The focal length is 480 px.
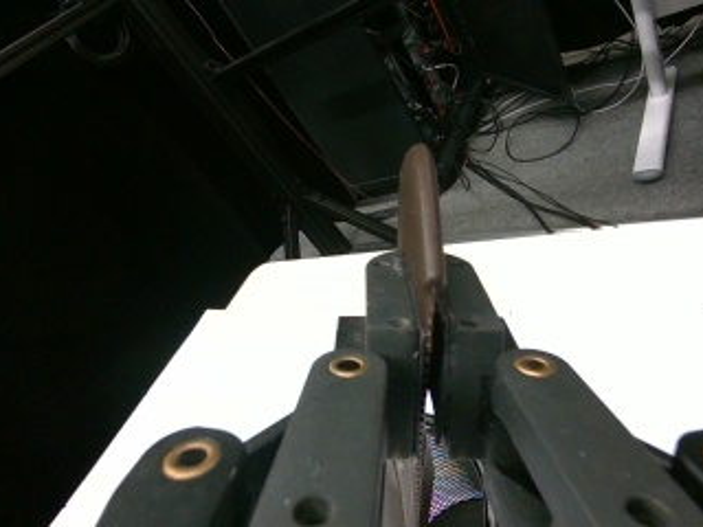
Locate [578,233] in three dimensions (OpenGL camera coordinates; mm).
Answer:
(190, 25, -389)

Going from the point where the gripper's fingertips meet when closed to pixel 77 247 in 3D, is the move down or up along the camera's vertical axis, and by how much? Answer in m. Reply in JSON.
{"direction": "up", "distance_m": 0.046}

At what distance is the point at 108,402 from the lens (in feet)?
3.972

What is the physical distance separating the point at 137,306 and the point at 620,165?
1370mm

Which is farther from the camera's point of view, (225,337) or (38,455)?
(38,455)

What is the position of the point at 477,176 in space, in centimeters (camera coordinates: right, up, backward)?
(43.8, 30.0, -163.1)

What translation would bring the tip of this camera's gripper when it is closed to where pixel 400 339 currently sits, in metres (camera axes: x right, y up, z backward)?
(-0.006, -0.006, 0.032)

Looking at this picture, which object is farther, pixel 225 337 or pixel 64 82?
pixel 64 82

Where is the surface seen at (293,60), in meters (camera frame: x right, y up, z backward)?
(-0.168, 0.594, -1.401)

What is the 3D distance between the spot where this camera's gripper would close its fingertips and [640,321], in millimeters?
239

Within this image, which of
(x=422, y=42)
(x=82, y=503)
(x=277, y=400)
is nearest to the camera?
(x=277, y=400)

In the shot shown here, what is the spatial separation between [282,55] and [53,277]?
2.452 feet

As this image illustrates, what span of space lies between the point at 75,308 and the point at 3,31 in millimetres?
622

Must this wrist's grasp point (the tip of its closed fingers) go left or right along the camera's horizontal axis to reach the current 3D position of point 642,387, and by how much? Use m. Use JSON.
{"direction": "right", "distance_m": 0.148}

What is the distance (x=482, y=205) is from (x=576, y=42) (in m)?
0.669

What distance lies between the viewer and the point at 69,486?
113.4 cm

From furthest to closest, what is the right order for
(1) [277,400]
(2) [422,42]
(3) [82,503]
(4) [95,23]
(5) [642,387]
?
1. (2) [422,42]
2. (4) [95,23]
3. (3) [82,503]
4. (1) [277,400]
5. (5) [642,387]

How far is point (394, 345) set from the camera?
0.080 m

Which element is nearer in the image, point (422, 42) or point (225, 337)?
point (225, 337)

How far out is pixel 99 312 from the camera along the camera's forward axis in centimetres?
120.6

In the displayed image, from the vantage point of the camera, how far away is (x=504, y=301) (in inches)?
14.91

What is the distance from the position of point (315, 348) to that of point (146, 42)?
1.128 metres

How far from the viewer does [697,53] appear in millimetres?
1434

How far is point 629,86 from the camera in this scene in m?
1.503

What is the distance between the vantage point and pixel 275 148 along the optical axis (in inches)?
58.10

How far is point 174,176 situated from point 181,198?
0.064m

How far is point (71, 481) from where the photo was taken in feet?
3.730
